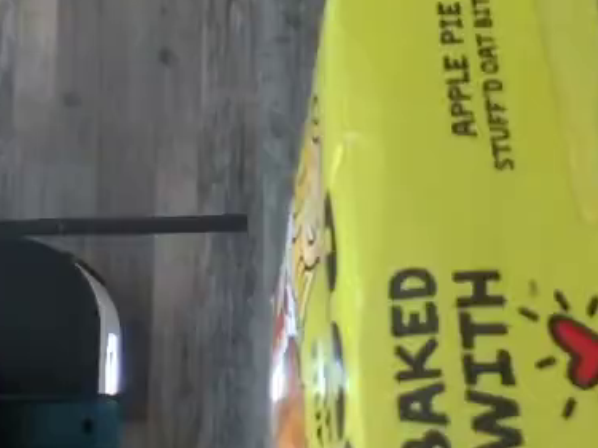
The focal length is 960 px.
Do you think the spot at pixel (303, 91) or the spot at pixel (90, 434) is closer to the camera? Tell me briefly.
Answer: The spot at pixel (90, 434), it seems.
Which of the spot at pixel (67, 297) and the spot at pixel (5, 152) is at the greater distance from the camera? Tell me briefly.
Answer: The spot at pixel (5, 152).
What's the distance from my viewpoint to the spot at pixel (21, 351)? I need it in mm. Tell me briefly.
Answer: 686 millimetres from the camera.
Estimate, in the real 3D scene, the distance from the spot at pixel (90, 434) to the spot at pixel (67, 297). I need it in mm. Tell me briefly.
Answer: 101 millimetres or so.
